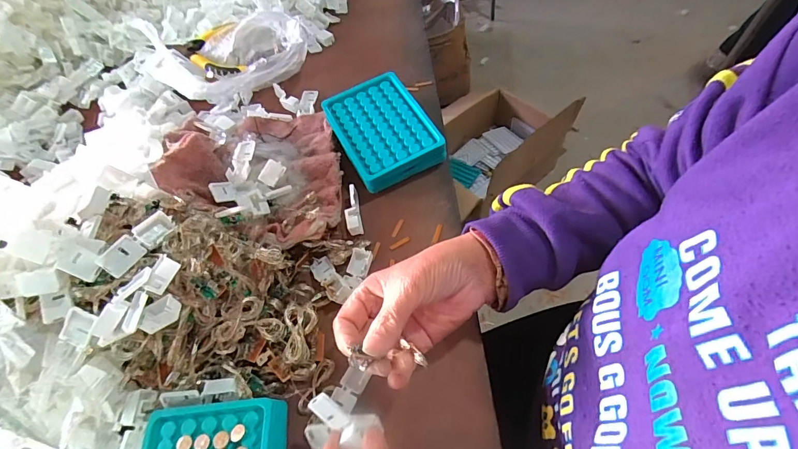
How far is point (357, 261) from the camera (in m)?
0.377
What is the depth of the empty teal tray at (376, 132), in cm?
45.2
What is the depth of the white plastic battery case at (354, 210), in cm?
41.4
